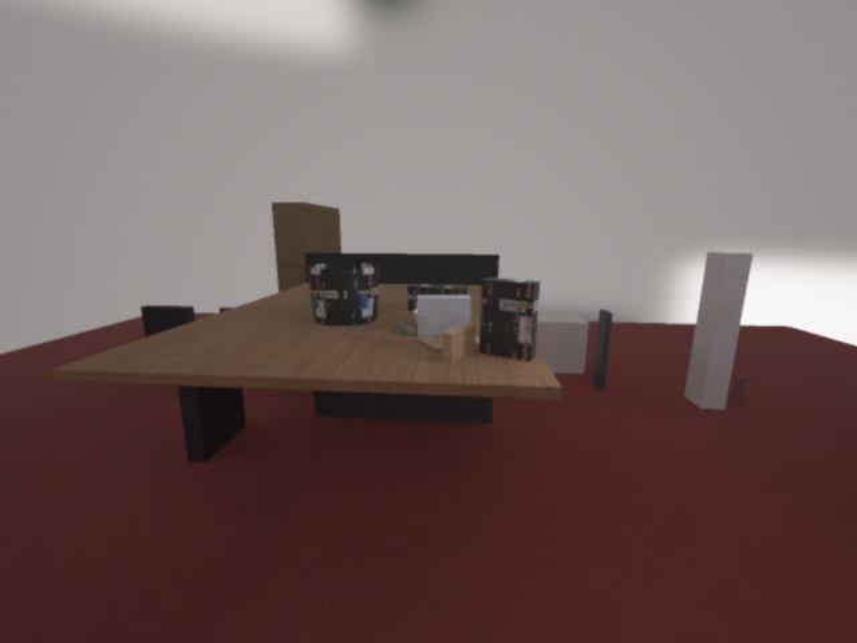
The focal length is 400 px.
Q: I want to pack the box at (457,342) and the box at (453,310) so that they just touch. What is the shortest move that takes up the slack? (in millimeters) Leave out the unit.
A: 149
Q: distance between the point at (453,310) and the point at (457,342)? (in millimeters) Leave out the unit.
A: 247
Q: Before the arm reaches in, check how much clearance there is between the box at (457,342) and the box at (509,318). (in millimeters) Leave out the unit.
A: 18
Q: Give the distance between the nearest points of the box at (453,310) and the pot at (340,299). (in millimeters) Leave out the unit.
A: 207
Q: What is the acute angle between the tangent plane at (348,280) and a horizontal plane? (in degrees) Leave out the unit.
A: 87
